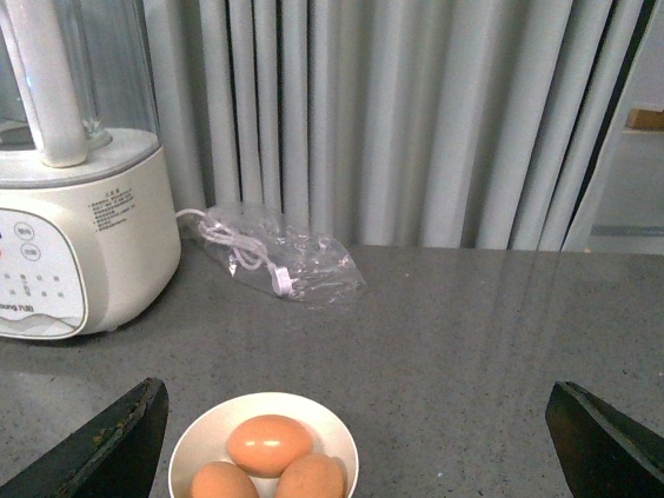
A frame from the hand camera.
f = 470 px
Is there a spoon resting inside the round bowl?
No

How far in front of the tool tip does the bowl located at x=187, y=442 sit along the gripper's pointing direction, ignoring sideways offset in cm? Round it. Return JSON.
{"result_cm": 14}

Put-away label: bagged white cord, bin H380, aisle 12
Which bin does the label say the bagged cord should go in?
Bin H380

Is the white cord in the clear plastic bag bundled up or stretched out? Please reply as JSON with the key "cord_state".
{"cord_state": "bundled up"}

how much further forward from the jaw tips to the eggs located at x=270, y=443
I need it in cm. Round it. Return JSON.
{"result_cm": 15}

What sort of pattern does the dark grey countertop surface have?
Fine speckles

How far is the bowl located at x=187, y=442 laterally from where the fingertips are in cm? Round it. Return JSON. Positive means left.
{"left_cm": 9}

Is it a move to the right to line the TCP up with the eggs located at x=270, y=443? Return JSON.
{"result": false}

